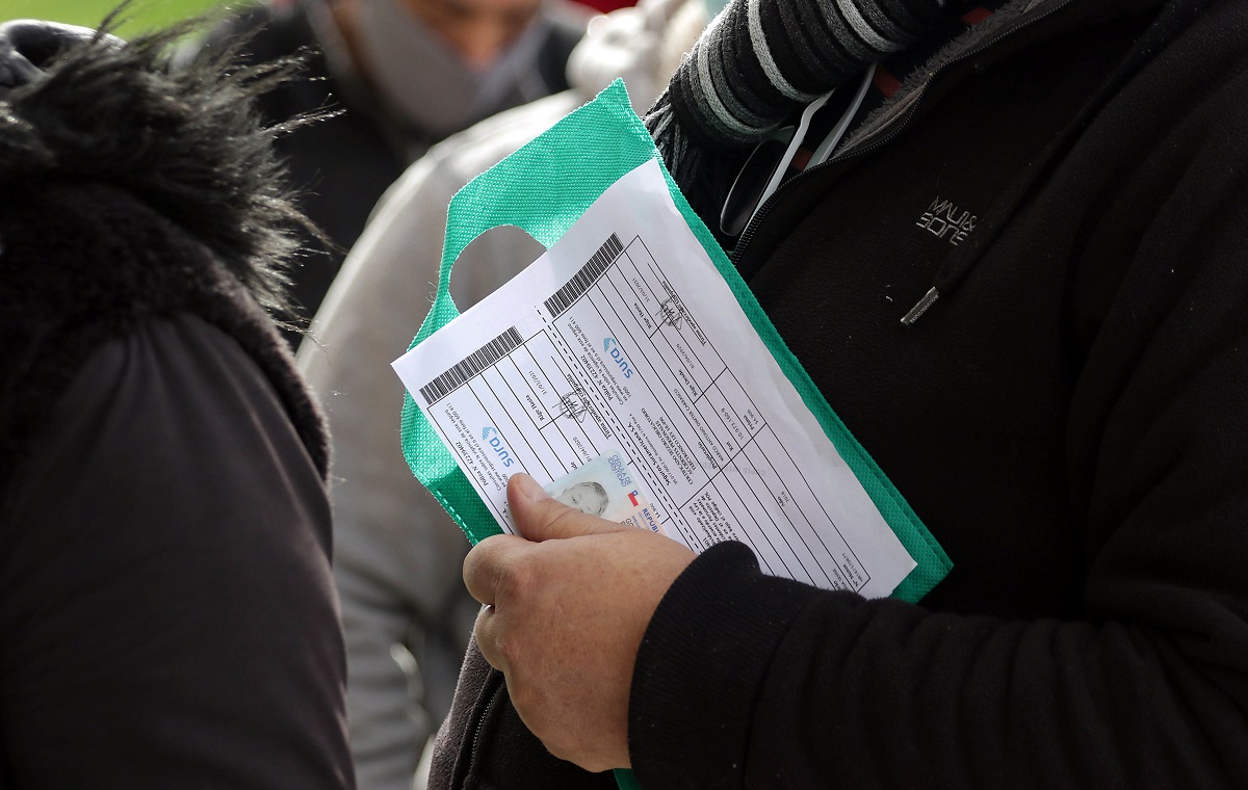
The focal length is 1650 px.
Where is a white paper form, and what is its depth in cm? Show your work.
Position in the image: (651, 397)
Edges: (491, 296), (913, 561)
Apparent size = √((913 − 491)² + (561 − 296)²) = 498 px
Real size ≈ 21.3 cm
Depth = focal length × real size / apparent size = 1650 × 21.3 / 498 = 70.6 cm
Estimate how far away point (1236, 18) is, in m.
0.63
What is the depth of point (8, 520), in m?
0.62
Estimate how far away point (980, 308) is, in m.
0.67
